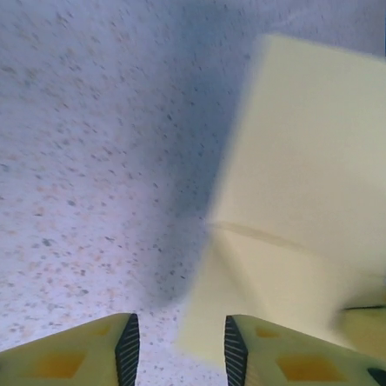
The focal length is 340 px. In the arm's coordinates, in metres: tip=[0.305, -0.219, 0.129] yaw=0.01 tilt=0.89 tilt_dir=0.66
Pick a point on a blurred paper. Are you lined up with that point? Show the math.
Blurred paper: at (325, 171)
Going straight down, the gripper lands at: (26, 273)
Offset right in the picture: about 0.107 m
Offset up in the picture: about 0.053 m
Picture right, in the arm's axes = (cos(yaw), sin(yaw)) = (cos(0.01), sin(0.01)) = (1.000, 0.010)
Picture up, in the arm's axes = (-sin(yaw), cos(yaw)) = (-0.010, 1.000)
Move = offset right * picture right + offset up * picture up = 0.107 * (1.000, 0.010) + 0.053 * (-0.010, 1.000) = (0.106, 0.054) m
Target = tip + move = (0.305, -0.219) + (0.106, 0.054) = (0.411, -0.165) m
Distance to move = sqrt(0.106^2 + 0.054^2) = 0.119 m
Lined up (within 0.02 m)? 0.119 >= 0.02, so no
